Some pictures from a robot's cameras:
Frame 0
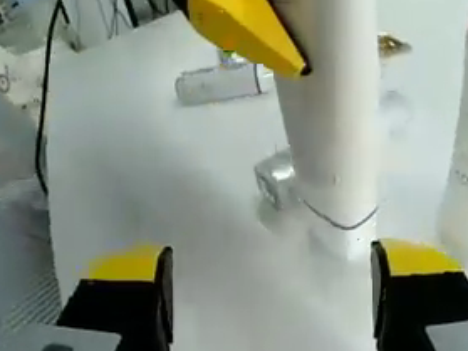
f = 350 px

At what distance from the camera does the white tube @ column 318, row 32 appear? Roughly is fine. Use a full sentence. Along the camera's viewing axis, the white tube @ column 318, row 32 is 10 centimetres out.
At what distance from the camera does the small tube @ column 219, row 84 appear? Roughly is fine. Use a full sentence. The distance between the lens and the small tube @ column 219, row 84 is 34 centimetres.
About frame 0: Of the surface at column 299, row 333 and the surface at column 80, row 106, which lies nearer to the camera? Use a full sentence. Comparing the surface at column 299, row 333 and the surface at column 80, row 106, the smaller distance from the camera belongs to the surface at column 299, row 333.
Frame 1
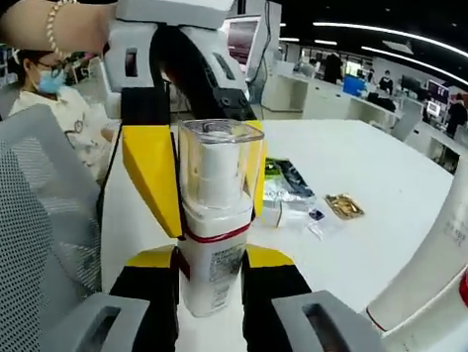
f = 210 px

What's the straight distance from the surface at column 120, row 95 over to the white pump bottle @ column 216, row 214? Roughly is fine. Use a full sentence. The white pump bottle @ column 216, row 214 lies at a distance from the surface at column 120, row 95 of about 7 centimetres.
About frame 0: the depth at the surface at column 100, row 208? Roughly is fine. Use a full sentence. In camera coordinates, the surface at column 100, row 208 has a depth of 27 centimetres.
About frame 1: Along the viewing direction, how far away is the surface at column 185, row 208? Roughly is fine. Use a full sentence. The surface at column 185, row 208 is at a depth of 8 centimetres.
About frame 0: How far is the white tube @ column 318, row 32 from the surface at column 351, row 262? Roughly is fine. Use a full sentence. The 3D distance between the white tube @ column 318, row 32 and the surface at column 351, row 262 comes to 13 centimetres.
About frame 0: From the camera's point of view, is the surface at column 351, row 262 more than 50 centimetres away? No
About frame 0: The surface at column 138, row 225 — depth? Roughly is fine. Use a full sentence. Seen from the camera, the surface at column 138, row 225 lies at a depth of 25 centimetres.
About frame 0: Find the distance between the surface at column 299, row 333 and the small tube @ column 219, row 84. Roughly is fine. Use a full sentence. The real-world distance between the surface at column 299, row 333 and the small tube @ column 219, row 84 is approximately 25 centimetres.
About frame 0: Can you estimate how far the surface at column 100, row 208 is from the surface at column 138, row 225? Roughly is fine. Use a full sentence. The segment joining the surface at column 138, row 225 and the surface at column 100, row 208 has a length of 4 centimetres.
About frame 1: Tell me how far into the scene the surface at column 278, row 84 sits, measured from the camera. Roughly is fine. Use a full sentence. The distance between the lens and the surface at column 278, row 84 is 342 centimetres.
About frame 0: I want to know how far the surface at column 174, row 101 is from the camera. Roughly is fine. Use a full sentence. In camera coordinates, the surface at column 174, row 101 has a depth of 37 centimetres.
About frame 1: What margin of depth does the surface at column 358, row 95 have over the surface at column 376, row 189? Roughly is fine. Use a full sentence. Seen from the camera, the surface at column 358, row 95 lies further off than the surface at column 376, row 189 by about 179 centimetres.
